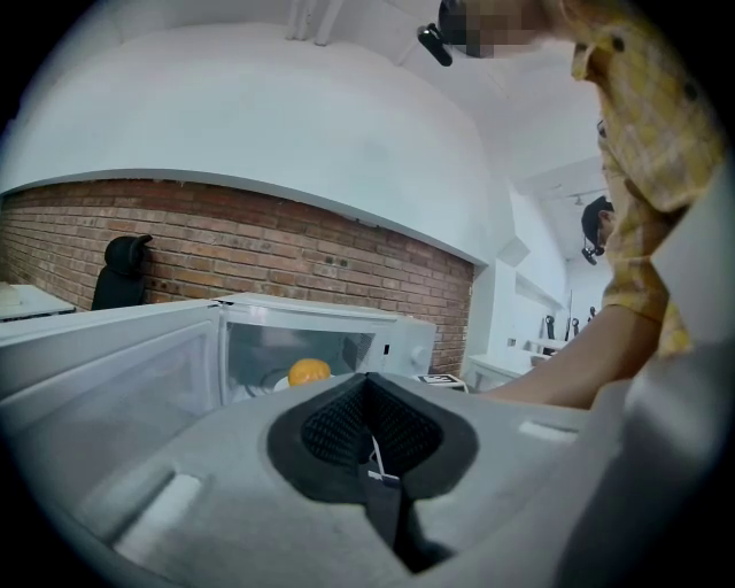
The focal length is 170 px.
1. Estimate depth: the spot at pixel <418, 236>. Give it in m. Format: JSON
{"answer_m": 0.900}
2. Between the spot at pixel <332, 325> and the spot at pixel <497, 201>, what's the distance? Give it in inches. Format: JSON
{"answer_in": 61.8}
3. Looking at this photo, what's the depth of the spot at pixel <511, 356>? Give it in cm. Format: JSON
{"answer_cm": 104.1}
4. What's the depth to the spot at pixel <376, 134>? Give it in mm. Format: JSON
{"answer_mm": 736}
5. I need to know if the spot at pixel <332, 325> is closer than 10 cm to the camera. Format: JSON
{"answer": false}
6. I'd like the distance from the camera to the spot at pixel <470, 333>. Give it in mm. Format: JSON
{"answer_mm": 1226}
